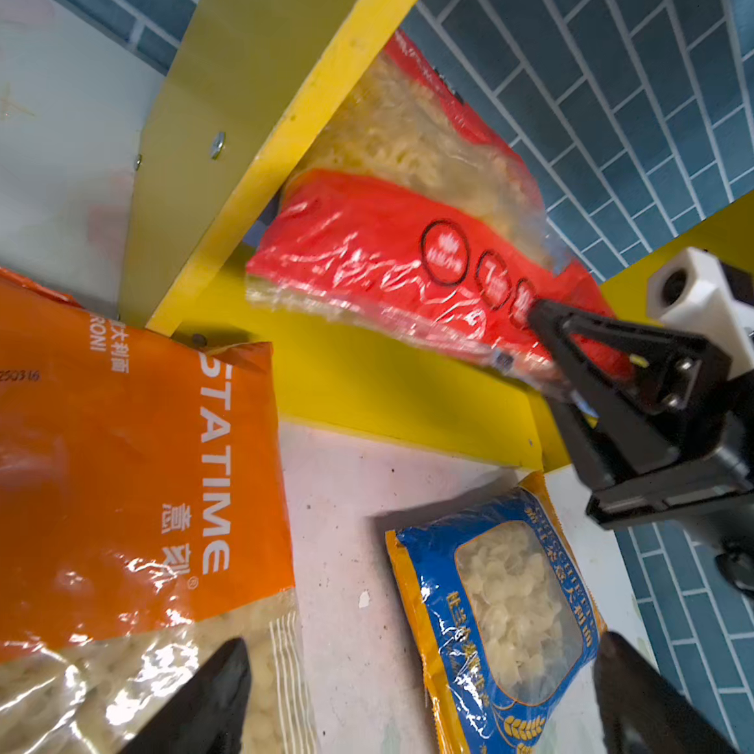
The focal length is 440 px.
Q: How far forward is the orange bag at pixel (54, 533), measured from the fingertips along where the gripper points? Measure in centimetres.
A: 5.7 centimetres
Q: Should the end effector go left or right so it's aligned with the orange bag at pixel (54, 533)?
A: Left
